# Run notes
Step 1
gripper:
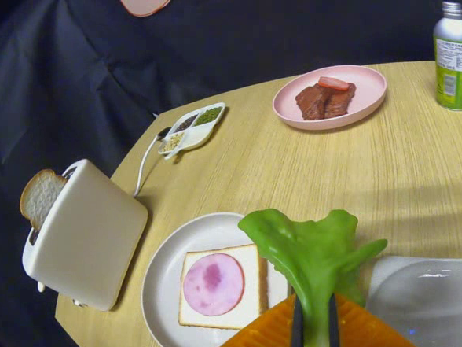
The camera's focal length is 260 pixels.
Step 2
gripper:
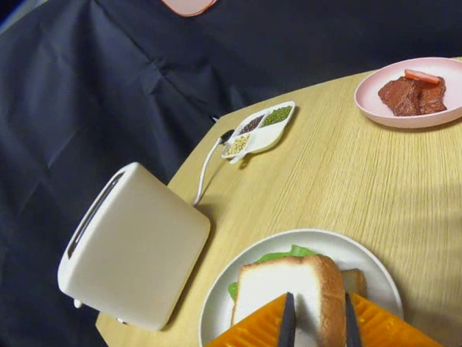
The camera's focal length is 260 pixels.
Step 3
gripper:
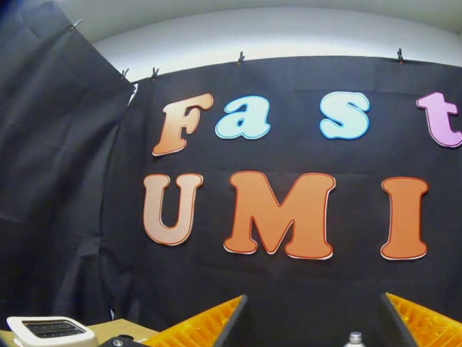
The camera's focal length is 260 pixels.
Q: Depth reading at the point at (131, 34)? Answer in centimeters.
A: about 293.1 cm
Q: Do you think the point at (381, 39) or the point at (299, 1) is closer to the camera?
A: the point at (381, 39)
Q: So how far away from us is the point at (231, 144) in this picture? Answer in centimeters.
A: about 109.5 cm
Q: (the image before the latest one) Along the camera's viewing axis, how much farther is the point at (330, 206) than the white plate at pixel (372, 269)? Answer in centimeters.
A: about 11.3 cm
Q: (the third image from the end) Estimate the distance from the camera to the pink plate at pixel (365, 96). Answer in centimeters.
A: about 39.1 cm
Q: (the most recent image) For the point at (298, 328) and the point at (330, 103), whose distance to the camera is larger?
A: the point at (330, 103)
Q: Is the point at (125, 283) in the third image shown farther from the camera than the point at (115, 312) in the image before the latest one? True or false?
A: true
